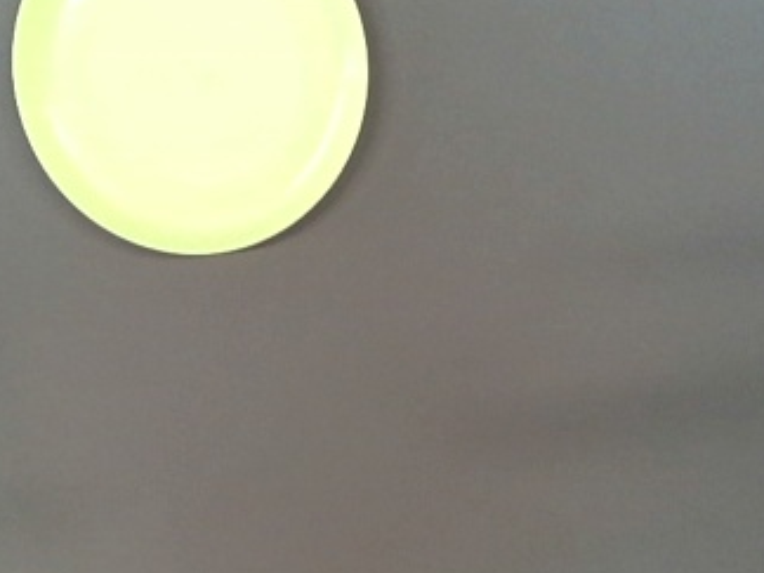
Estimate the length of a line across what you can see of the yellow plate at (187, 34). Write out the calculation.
True size ≈ 18.4 cm
Edge pixels: (12, 67), (366, 67)
Apparent size = 366 − 12 = 354 px
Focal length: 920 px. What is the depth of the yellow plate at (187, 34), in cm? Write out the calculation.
Distance = focal length × true size ÷ apparent size = 920 × 18.4 ÷ 354 = 47.8 cm
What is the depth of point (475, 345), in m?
0.532
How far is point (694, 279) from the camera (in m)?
0.518
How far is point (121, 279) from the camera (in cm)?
52.2
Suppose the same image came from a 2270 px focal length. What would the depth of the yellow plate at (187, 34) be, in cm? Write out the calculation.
Distance = focal length × true size ÷ apparent size = 2270 × 18.4 ÷ 354 = 118.0 cm
